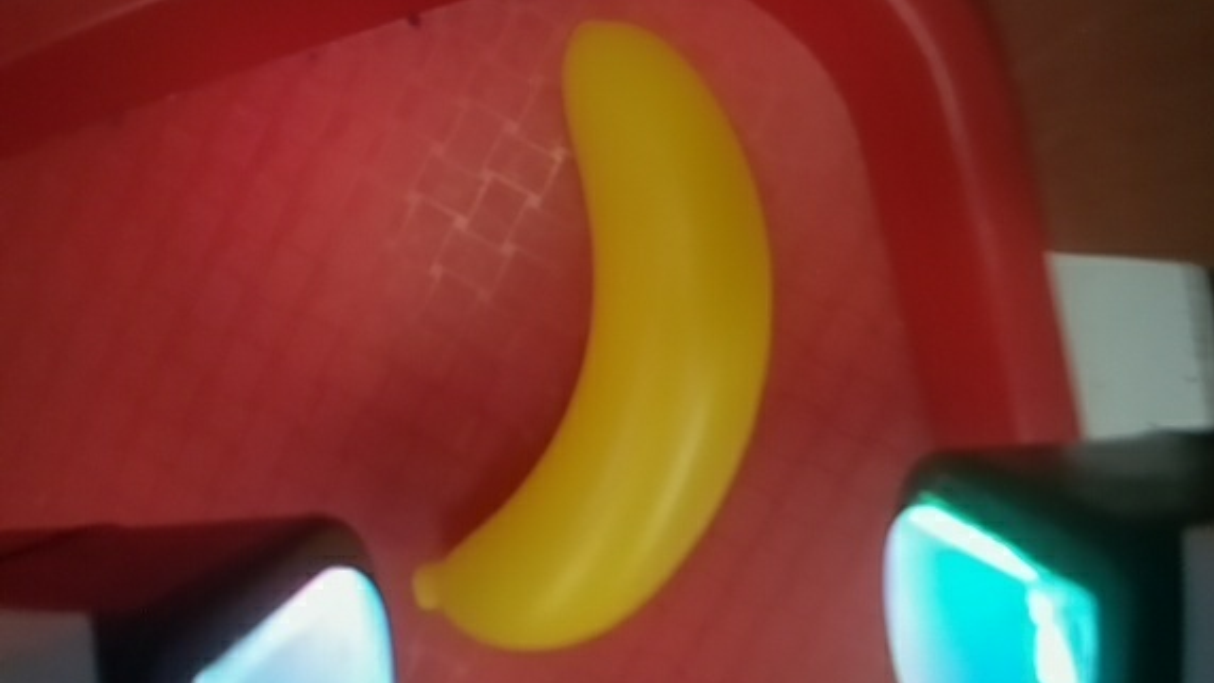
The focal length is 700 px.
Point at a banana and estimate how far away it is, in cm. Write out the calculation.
Location: (634, 471)
Opposite edges: (541, 647), (704, 83)
Size in the image = √((704 - 541)² + (647 - 83)²) = 587 px
Real size ≈ 9.5 cm
Depth = focal length · real size / size in the image = 700 · 9.5 / 587 = 11.3 cm
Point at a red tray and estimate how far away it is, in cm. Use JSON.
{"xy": [294, 267], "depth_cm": 11.5}
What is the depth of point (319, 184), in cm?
11.5
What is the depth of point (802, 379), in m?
0.13
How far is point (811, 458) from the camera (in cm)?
12.8
